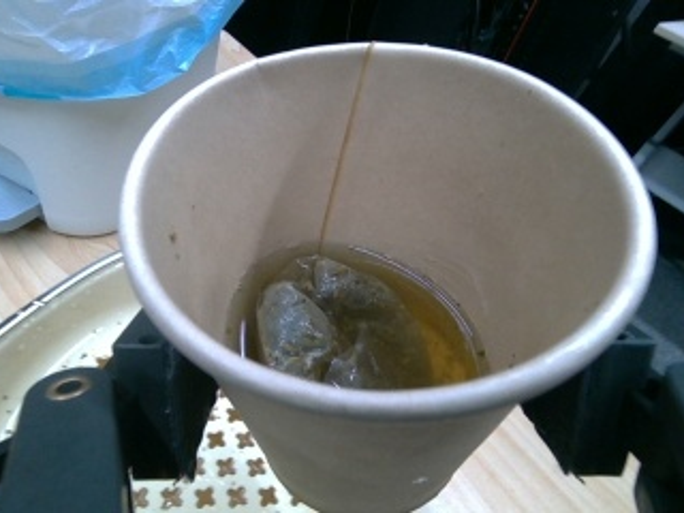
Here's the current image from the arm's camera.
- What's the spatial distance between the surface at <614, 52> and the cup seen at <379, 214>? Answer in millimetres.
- 1671 millimetres
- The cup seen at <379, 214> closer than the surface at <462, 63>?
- no
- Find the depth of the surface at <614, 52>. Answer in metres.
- 1.455 metres
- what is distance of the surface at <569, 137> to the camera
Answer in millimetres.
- 78 millimetres
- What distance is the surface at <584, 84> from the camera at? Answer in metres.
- 1.490 metres
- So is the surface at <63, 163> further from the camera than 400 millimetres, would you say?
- no
